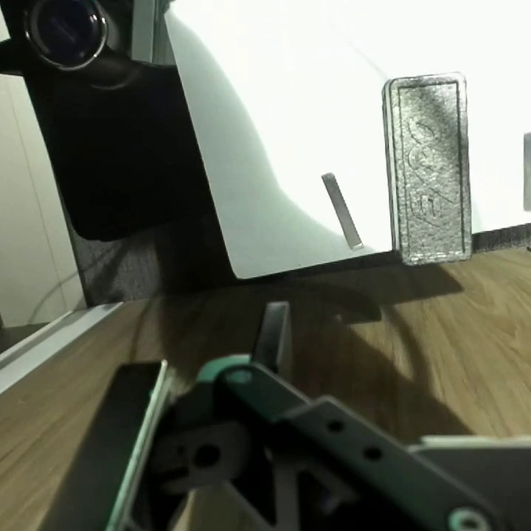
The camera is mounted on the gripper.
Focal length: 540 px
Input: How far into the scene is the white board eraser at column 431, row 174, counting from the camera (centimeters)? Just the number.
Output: 36.2
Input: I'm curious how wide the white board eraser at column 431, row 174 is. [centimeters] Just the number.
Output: 5.4
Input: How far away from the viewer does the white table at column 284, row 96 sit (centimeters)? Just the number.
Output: 38.4
